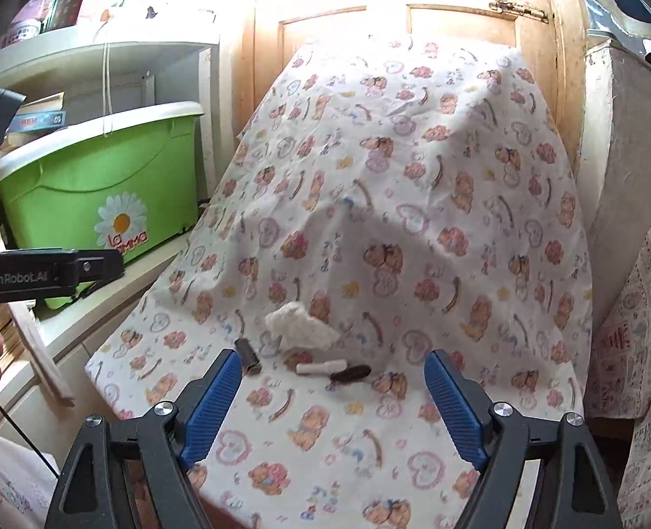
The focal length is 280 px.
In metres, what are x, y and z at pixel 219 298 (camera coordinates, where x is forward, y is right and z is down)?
(0.335, -0.137, 0.043)

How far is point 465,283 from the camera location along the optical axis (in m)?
0.230

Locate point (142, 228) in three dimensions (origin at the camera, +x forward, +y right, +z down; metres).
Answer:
(0.437, -0.347, -0.072)

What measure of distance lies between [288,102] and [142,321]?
0.396 meters

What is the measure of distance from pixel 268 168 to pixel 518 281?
343mm

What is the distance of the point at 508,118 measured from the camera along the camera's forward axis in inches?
10.13

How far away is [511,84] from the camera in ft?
0.834

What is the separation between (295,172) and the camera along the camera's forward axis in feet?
1.056

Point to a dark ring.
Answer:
[350,374]

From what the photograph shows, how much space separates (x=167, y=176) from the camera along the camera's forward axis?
453mm

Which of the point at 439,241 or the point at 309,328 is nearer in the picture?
the point at 439,241

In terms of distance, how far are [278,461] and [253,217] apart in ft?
0.875

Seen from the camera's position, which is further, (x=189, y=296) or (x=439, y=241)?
(x=189, y=296)

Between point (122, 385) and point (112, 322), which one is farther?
point (112, 322)

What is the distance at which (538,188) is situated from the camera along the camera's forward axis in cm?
25.5

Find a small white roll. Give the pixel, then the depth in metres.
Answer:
[318,367], 0.270 metres

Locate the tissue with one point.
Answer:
[299,328]

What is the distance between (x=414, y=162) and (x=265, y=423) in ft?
0.989

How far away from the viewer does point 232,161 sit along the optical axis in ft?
1.411

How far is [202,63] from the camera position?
46.9cm
